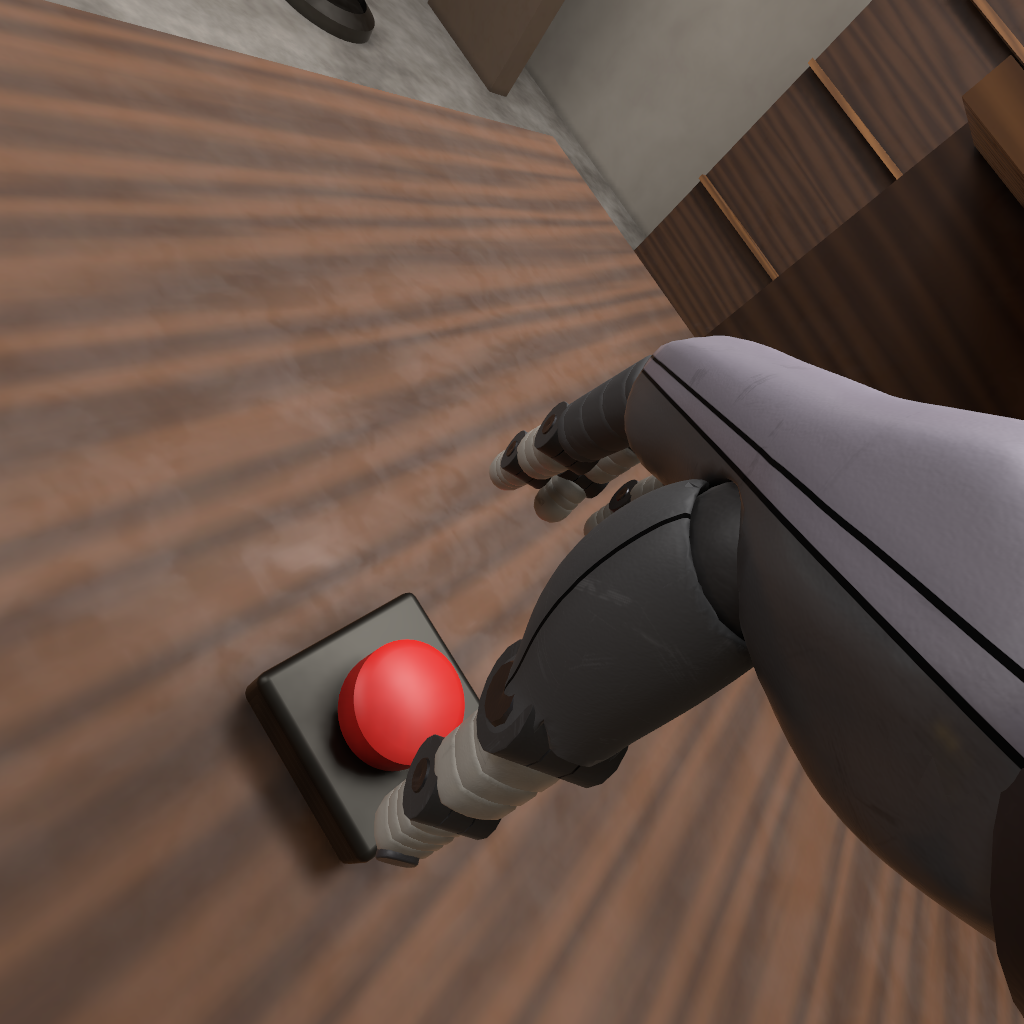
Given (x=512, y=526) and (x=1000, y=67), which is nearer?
(x=512, y=526)

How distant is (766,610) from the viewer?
0.06 meters

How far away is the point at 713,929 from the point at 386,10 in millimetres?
3546

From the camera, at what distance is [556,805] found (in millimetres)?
328

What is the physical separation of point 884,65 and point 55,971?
2891 millimetres

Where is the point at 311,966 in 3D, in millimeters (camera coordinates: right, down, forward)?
(-80, 181, 230)

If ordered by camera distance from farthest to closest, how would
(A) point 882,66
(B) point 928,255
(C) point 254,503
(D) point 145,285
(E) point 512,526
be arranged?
(A) point 882,66 → (B) point 928,255 → (E) point 512,526 → (D) point 145,285 → (C) point 254,503

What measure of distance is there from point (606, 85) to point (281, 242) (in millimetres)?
3602

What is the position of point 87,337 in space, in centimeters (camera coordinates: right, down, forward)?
(-21.5, -8.8, 29.2)

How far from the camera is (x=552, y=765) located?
9.7 centimetres

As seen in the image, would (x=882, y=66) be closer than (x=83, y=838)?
No

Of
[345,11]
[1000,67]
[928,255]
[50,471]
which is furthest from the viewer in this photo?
[345,11]

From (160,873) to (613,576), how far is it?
0.24 metres

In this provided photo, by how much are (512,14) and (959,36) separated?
1888 mm

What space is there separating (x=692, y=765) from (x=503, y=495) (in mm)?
232

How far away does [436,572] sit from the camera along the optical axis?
35.3 centimetres

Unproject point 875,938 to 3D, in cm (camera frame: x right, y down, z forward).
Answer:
(27.4, 32.2, 43.6)

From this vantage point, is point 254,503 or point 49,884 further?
point 254,503

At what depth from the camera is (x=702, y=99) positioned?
9.624 ft

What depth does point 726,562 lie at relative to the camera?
7.3cm

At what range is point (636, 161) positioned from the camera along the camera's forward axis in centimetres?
322.6

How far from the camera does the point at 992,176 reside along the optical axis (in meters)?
0.78

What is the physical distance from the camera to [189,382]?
12.36 inches
